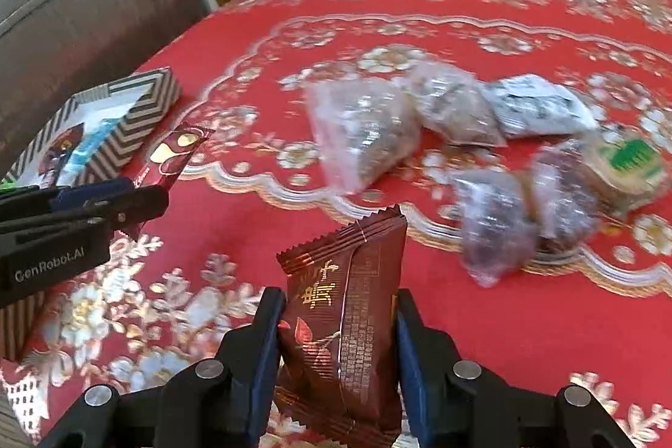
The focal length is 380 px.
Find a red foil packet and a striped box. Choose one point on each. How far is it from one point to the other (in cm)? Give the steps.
Red foil packet: at (338, 377), depth ≈ 9.3 cm
Striped box: at (148, 110), depth ≈ 33.2 cm
Difference across the image ≈ 23.6 cm
Depth difference = 33.2 - 9.3 = 23.9 cm
Straight-line distance = √(difference across the image² + depth difference²) = √(23.6² + 23.9²) = 33.6 cm
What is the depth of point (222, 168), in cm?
27.2
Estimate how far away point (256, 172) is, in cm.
25.9
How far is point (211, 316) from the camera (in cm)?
19.4
